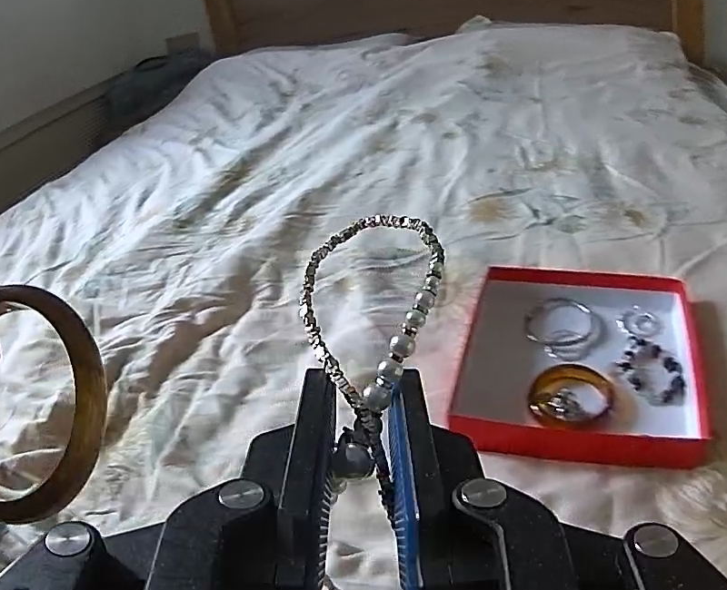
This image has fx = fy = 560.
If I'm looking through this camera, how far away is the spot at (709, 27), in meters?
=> 1.590 m
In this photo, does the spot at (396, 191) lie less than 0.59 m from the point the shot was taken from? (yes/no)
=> no
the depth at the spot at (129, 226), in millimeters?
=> 909 mm
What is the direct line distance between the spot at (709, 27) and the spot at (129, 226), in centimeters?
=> 199.1 cm
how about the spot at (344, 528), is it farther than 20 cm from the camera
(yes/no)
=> yes
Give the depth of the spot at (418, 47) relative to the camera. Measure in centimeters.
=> 150.6 cm
